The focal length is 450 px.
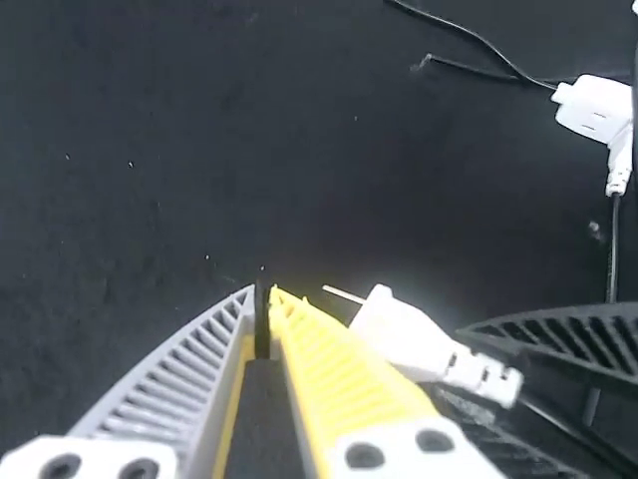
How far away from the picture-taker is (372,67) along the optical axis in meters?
0.31

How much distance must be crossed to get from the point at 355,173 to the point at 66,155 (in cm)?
18.1

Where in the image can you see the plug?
(399, 323)

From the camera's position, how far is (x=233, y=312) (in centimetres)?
12.0

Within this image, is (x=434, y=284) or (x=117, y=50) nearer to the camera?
(x=434, y=284)

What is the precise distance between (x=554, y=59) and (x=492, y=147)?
9.0 cm

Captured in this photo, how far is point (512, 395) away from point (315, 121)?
0.722 ft

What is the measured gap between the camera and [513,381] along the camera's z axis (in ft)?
0.37

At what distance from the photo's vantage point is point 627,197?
271 mm

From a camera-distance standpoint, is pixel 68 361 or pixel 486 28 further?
pixel 486 28

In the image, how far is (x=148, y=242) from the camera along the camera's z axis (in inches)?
10.21

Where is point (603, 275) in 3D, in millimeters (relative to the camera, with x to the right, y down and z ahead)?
(162, 23, 249)

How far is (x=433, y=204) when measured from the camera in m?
0.27

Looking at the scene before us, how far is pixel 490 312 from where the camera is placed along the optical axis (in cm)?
24.1

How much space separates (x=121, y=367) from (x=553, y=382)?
217mm

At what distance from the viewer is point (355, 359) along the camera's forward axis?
0.10 meters

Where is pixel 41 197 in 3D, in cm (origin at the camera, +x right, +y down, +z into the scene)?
(-16.0, -2.2, 27.3)

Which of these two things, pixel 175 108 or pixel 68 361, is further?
pixel 175 108
